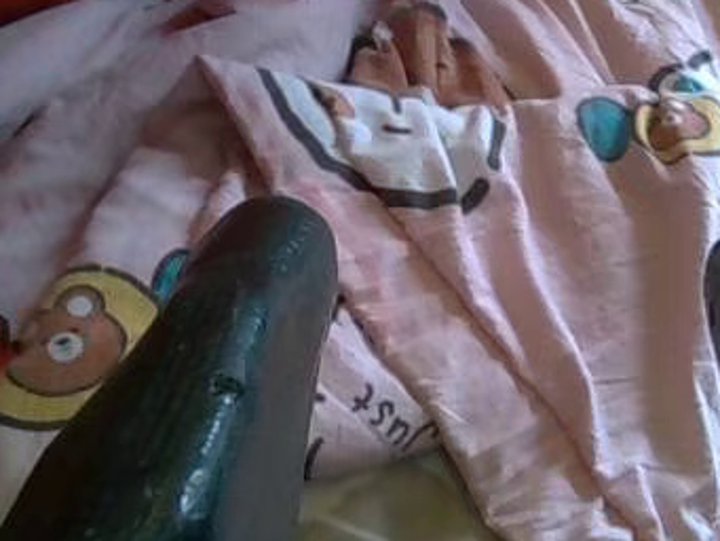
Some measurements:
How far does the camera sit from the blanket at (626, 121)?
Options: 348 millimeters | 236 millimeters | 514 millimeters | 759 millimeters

514 millimeters

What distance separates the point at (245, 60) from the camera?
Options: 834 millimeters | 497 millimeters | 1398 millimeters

497 millimeters

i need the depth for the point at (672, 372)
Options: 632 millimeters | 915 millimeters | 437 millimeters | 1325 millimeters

437 millimeters

